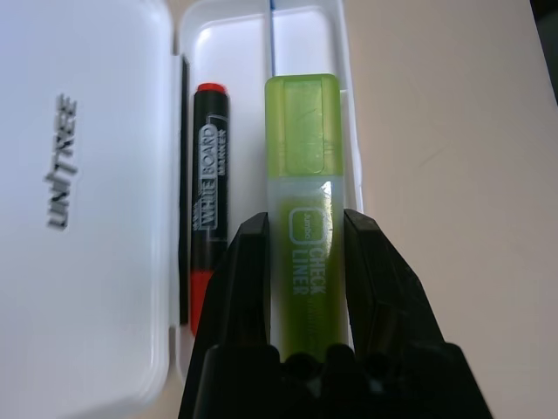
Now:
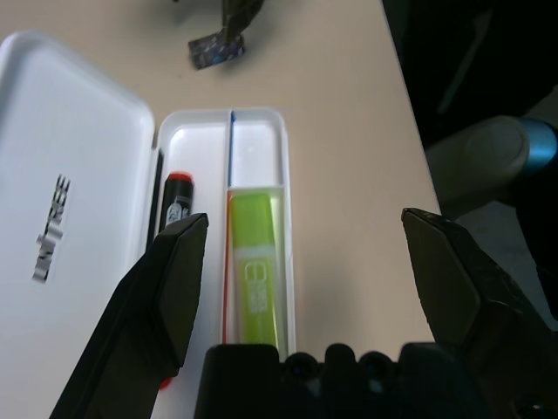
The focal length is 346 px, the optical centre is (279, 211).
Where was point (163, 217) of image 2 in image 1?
[196, 141]
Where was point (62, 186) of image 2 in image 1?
[65, 108]
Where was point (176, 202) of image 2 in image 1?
[210, 122]
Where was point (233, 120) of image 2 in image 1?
[273, 8]
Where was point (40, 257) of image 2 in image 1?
[54, 199]
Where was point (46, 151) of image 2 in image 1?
[37, 60]
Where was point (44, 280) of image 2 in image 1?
[63, 226]
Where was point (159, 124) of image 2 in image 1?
[178, 21]
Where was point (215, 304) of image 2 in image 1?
hidden
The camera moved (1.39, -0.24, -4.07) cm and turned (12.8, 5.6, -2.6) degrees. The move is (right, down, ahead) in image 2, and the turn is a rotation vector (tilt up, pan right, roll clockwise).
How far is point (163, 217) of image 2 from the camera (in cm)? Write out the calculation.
In image 1: (196, 141)
Lens distortion: small
With the camera's turn undone = (196, 141) rotated by (-12.8, -5.6, 2.6) degrees = (163, 214)
Shift in y = 214 - 217 = -3 px, too small to triangulate
Depth ≈ 20.5 cm
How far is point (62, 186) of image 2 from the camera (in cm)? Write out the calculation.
In image 1: (65, 108)
Lens distortion: small
With the camera's turn undone = (65, 108) rotated by (-12.8, -5.6, 2.6) degrees = (30, 174)
Shift in x = 30 - 62 = -32 px
Pixels from centre = 30 - 279 = -249 px
Depth = (focal length × move right - pixels from centre × move ahead) / shift = (346 × 1.39 - (-249) × (-4.07)) / (-32) = (480.94 - 1013.43) / (-32) = -532.49 / (-32) = 16.6 cm
